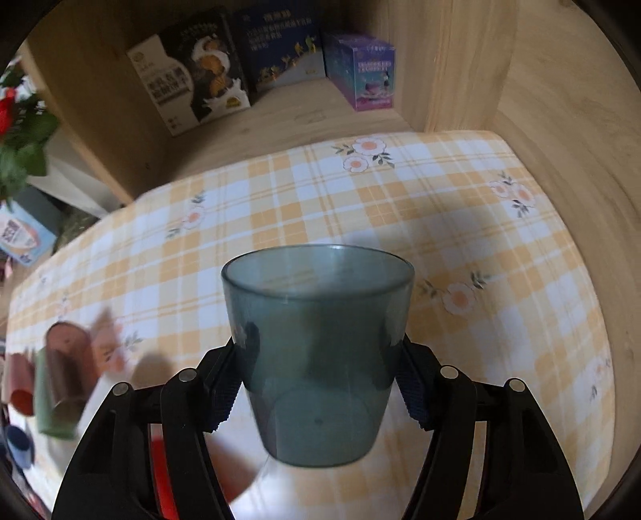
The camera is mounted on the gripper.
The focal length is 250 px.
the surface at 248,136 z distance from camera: 13.3 in
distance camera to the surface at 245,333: 3.1 in
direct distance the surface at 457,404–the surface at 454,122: 13.6 in
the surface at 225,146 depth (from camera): 13.2 in
